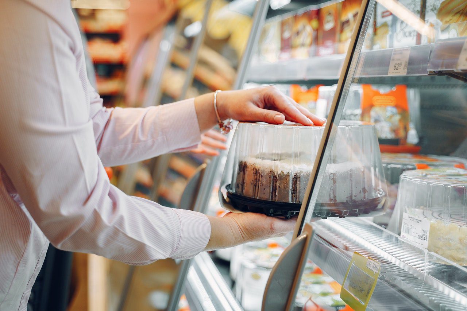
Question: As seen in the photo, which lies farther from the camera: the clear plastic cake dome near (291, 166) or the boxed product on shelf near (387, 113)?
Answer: boxed product on shelf

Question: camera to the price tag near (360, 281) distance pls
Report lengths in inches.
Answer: 31.7

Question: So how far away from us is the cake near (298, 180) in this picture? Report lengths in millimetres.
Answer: 891

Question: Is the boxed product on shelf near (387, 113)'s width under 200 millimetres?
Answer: yes

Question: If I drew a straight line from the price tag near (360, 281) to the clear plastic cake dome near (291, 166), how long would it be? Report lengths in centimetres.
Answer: 20.4

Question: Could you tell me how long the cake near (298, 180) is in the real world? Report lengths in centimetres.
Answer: 20.6

